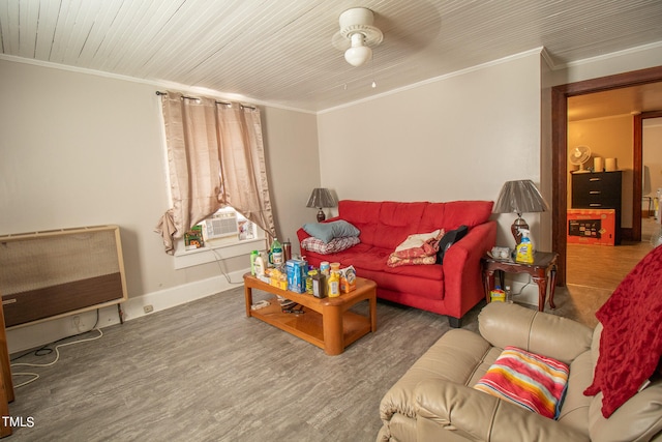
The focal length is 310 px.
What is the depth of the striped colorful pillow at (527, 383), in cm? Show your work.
Endpoints: (478, 380), (560, 412)
Actual size ~ 33.7 cm
Size in pixels = sqrt((560 - 478)**2 + (412 - 380)**2) = 88 px
Distance = focal length * actual size / size in pixels = 310 * 33.7 / 88 = 118.7 cm
